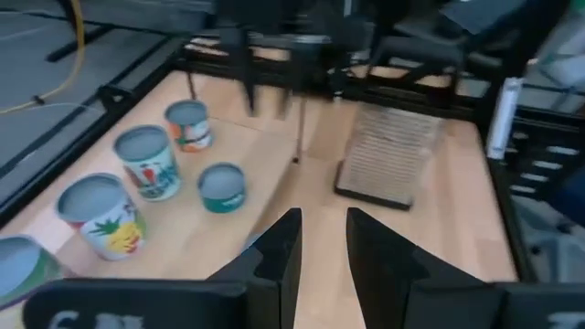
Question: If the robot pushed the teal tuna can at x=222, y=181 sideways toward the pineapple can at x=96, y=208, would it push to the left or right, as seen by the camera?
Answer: left

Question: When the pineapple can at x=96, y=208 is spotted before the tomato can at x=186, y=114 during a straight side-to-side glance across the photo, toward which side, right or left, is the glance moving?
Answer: right

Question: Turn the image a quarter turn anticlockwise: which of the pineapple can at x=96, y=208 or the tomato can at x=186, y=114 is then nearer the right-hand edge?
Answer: the pineapple can

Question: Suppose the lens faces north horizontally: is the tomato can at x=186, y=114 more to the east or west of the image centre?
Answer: west

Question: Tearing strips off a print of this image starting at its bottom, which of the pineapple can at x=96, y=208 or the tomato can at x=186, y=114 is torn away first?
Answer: the pineapple can

